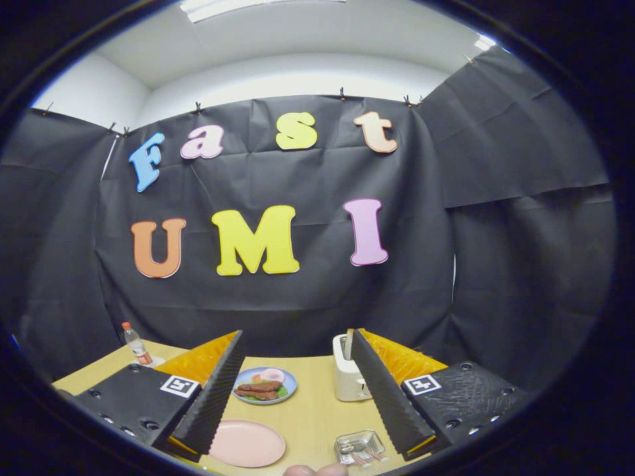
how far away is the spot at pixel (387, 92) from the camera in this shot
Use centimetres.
Depth: 100.2 cm.
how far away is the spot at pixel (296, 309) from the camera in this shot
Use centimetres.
Depth: 79.0 cm.
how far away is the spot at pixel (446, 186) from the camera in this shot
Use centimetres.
Depth: 86.5 cm.
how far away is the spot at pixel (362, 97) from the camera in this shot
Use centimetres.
Depth: 96.1 cm.
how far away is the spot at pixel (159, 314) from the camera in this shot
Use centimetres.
Depth: 70.8 cm.
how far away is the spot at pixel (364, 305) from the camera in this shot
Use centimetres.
Depth: 83.4 cm.
